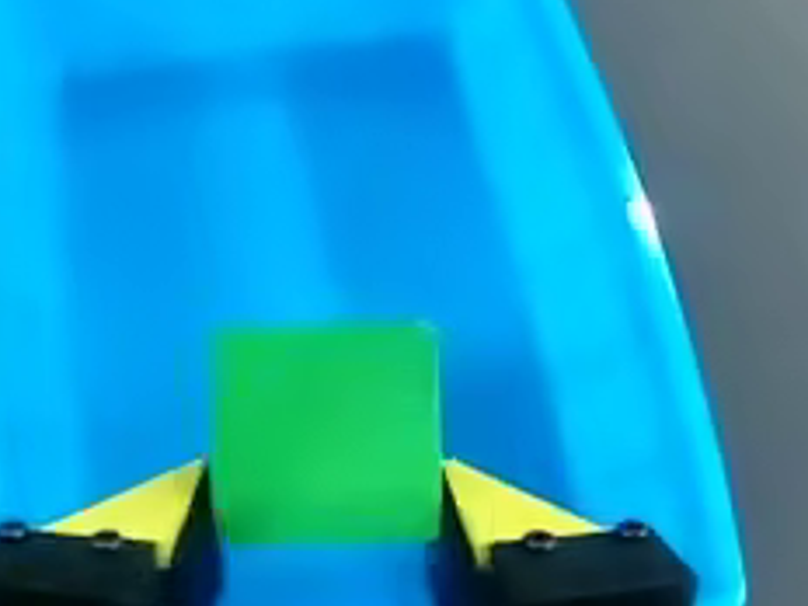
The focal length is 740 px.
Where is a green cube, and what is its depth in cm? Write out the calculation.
Pixel: (322, 433)
Edges: (213, 436), (439, 432)
Size in the image = √((439 − 213)² + (436 − 432)²) = 226 px
Actual size ≈ 3.6 cm
Distance = focal length × actual size ÷ size in the image = 740 × 3.6 ÷ 226 = 11.8 cm
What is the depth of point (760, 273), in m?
0.259
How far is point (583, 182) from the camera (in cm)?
19.8
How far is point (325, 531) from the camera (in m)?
0.108
